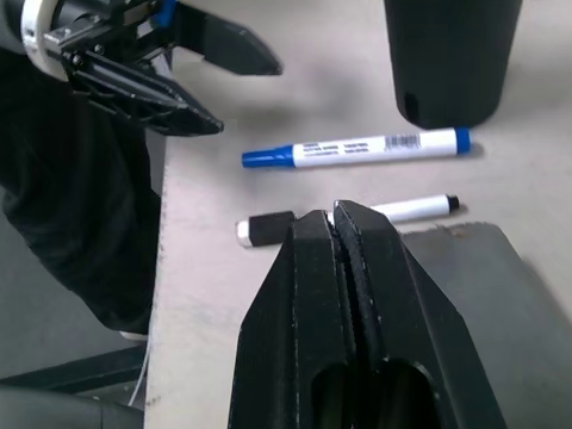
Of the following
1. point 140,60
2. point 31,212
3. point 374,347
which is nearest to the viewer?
point 374,347

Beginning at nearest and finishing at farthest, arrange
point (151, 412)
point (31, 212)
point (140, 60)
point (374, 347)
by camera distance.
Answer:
point (374, 347), point (151, 412), point (140, 60), point (31, 212)

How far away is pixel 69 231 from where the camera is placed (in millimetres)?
742

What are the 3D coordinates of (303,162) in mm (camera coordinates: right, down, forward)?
(10, -30, 275)

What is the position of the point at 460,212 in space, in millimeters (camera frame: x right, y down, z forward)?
(86, -1, 231)

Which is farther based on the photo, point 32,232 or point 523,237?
point 32,232

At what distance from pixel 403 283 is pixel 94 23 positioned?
0.692 ft

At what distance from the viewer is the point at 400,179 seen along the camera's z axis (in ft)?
0.83

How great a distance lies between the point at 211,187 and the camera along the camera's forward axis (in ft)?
0.93

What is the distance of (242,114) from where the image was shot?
0.32 metres

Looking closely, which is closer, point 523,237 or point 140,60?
point 523,237

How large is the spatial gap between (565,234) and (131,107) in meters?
0.21

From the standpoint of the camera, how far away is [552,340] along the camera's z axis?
15.6cm

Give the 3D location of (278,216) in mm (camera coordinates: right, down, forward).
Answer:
(-4, 1, 243)

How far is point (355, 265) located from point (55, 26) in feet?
0.72

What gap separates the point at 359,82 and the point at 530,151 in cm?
12.2

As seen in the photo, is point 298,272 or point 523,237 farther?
point 523,237

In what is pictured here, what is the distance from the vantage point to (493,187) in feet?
0.77

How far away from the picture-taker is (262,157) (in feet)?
0.92

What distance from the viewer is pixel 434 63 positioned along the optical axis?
9.83 inches

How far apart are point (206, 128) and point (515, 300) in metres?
0.15

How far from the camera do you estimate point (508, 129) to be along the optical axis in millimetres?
259
